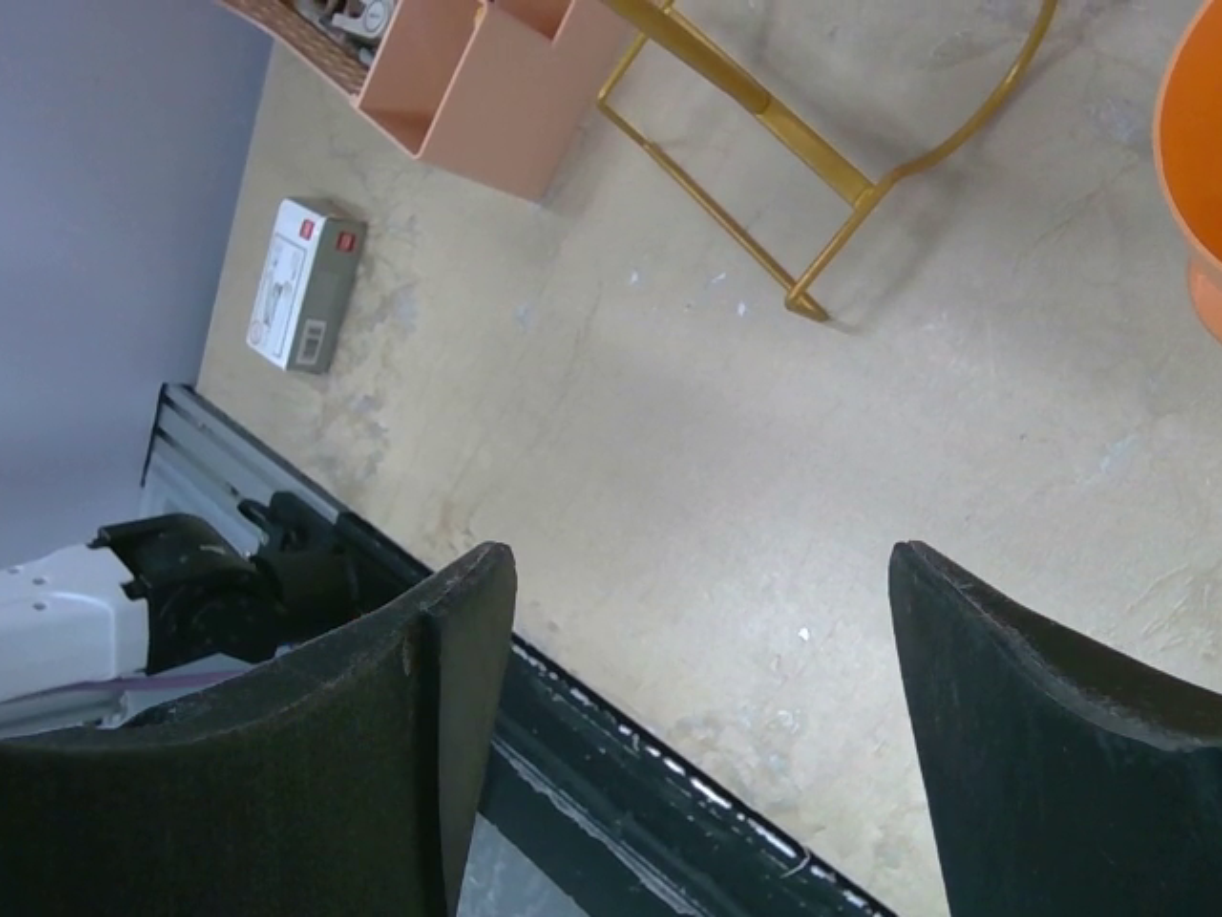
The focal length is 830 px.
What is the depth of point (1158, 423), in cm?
32.6
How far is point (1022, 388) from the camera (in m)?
0.353
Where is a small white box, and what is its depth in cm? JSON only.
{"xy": [316, 243], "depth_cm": 55.4}
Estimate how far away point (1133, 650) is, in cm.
33.1
